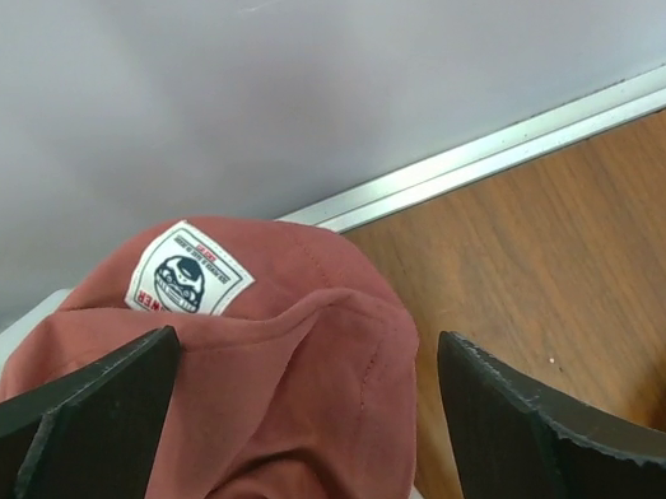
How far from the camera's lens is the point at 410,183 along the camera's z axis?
0.278 m

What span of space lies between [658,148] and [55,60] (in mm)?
274

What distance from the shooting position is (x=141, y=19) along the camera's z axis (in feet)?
0.421

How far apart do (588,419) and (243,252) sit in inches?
4.84

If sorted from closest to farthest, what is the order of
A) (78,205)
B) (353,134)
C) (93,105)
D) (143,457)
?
(143,457) < (93,105) < (78,205) < (353,134)

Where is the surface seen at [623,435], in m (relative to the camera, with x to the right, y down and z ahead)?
(0.045, 0.029, 0.075)

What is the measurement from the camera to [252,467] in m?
0.166

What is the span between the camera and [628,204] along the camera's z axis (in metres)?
0.255

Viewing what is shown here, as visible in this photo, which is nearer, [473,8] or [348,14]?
[348,14]

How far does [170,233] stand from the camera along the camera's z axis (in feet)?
0.589

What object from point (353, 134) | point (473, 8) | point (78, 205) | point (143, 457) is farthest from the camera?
point (353, 134)

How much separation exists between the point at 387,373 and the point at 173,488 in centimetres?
7.7

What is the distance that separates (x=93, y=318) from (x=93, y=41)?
0.301 ft

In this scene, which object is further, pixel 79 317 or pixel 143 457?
pixel 79 317

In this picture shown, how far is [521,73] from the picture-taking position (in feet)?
0.787

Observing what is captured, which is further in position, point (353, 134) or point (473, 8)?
point (353, 134)

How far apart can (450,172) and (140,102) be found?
17.1 centimetres

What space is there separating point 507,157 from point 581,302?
8.6cm

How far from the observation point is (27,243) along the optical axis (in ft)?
0.751

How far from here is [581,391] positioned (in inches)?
9.66

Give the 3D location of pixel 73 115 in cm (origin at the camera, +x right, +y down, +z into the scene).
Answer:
(-8.1, -4.2, 15.5)

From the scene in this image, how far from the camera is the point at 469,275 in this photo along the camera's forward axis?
26.3 cm

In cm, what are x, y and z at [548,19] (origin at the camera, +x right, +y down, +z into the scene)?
(8.7, -9.3, 20.1)
